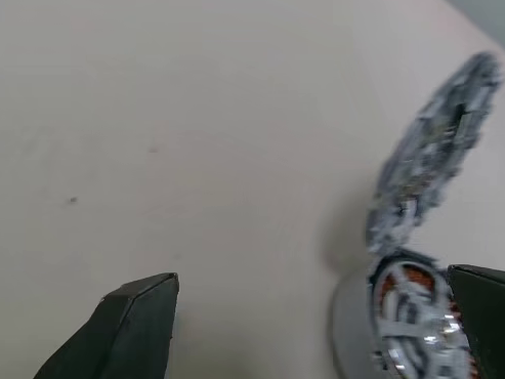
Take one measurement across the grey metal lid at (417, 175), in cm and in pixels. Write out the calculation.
Real size ≈ 9.5 cm
Edge pixels: (371, 252), (490, 54)
Size in the image = √((490 − 371)² + (252 − 54)²) = 231 px
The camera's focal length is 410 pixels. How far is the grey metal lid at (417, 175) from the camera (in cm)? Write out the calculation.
Depth = focal length × real size ÷ size in the image = 410 × 9.5 ÷ 231 = 16.9 cm
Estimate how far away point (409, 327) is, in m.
0.19
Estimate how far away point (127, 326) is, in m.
0.07
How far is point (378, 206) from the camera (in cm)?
16.3
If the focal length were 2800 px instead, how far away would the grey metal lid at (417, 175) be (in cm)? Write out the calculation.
Depth = focal length × real size ÷ size in the image = 2800 × 9.5 ÷ 231 = 115.2 cm
